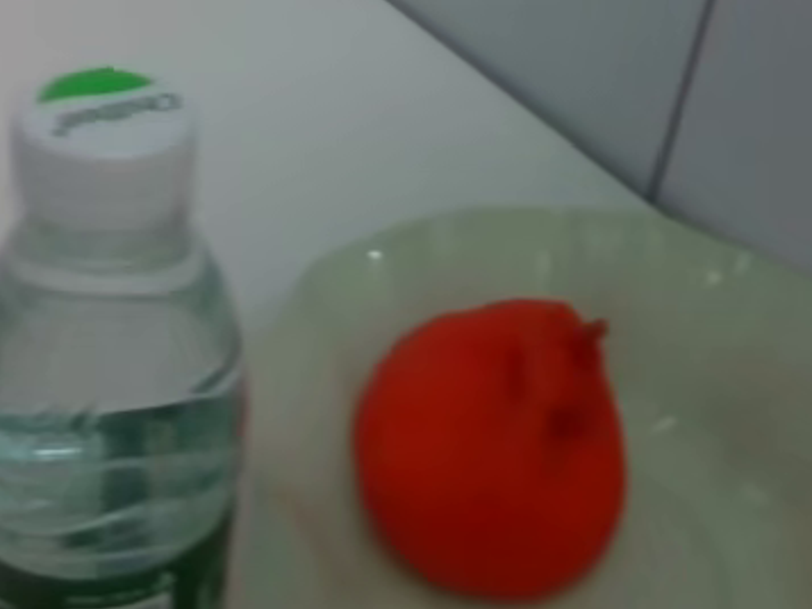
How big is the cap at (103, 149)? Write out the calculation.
True size ≈ 3.1 cm
Edges: (103, 69), (103, 230)
Size in pixels = 230 - 69 = 161 px
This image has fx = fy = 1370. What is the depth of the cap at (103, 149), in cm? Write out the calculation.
Distance from the camera = focal length * true size / size in pixels = 1370 * 3.1 / 161 = 26.4 cm
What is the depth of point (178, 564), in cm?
29.5
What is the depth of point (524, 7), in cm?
60.2
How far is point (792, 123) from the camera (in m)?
0.511
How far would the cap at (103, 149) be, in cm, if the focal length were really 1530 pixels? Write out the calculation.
Distance from the camera = focal length * true size / size in pixels = 1530 * 3.1 / 161 = 29.5 cm
